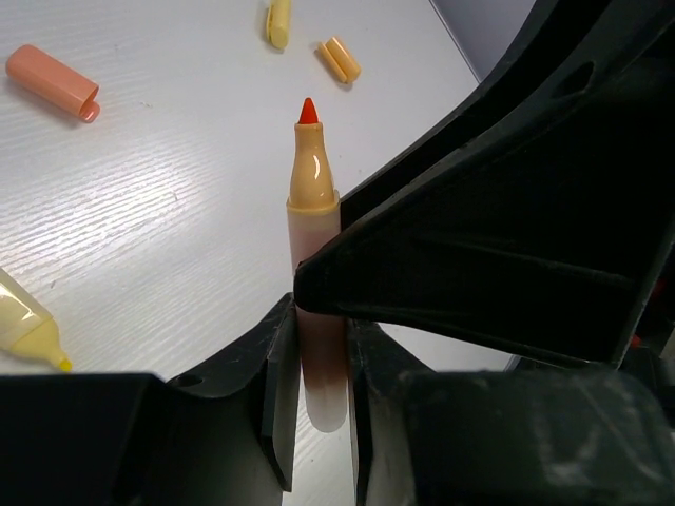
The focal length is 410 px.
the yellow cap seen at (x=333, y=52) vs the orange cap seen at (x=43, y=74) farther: The yellow cap
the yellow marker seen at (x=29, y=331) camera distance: 19 centimetres
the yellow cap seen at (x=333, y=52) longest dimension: 4 centimetres
